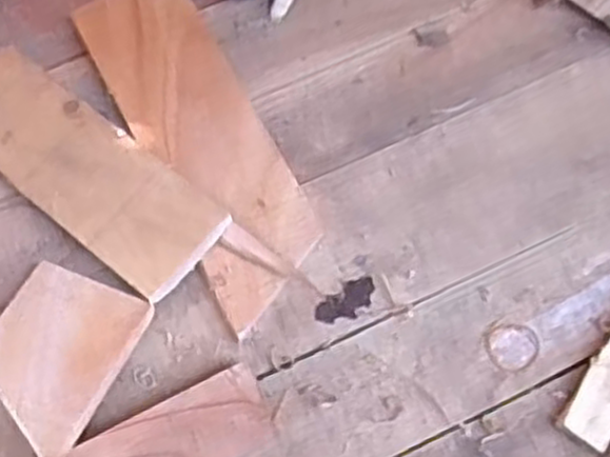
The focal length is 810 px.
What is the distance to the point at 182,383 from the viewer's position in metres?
0.569

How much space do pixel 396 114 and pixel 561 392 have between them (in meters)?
0.257

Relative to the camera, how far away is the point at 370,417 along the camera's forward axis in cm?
57.5

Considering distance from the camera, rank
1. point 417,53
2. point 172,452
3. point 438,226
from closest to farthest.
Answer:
1. point 172,452
2. point 438,226
3. point 417,53

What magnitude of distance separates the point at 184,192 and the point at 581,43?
1.209 feet

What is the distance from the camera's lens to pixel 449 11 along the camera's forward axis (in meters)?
0.742

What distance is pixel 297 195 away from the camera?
62.6 cm

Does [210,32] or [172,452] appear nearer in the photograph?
[172,452]

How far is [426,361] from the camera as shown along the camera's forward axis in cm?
60.0

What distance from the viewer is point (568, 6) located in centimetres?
74.4

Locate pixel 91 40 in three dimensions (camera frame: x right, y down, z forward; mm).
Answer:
(-176, -153, 669)

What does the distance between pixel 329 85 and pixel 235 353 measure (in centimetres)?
24.8

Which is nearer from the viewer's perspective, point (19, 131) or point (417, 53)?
point (19, 131)

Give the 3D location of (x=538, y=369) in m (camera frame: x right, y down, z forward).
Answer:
(0.165, 0.102, 0.605)

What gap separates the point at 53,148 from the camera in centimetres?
60.9

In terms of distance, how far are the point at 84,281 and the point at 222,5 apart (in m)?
0.274

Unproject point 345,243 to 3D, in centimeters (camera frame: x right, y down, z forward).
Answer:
(2.9, 1.3, 63.5)

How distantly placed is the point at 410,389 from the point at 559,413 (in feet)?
0.339

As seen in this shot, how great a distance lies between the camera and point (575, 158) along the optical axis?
0.697m

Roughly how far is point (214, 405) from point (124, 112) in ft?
0.823

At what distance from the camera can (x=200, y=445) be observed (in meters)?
0.523

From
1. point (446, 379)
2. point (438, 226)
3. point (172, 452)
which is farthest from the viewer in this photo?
point (438, 226)

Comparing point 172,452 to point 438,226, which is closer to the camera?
point 172,452
